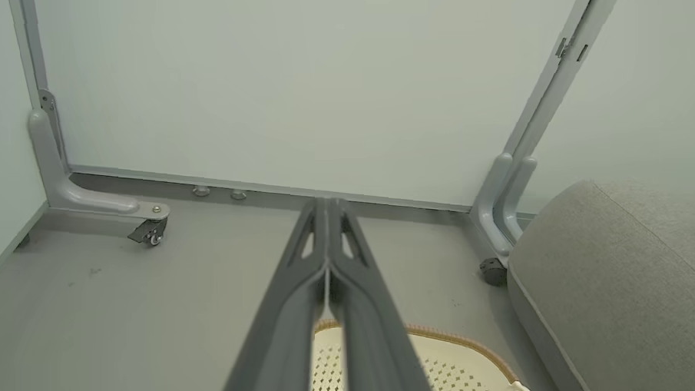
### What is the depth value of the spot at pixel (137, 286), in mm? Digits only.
631

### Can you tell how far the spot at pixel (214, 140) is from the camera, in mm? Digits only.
752

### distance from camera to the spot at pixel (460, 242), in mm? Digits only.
959

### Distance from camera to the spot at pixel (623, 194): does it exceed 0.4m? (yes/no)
Yes

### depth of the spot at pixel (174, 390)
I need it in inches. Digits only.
20.2

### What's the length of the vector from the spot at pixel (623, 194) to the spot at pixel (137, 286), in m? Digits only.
0.799

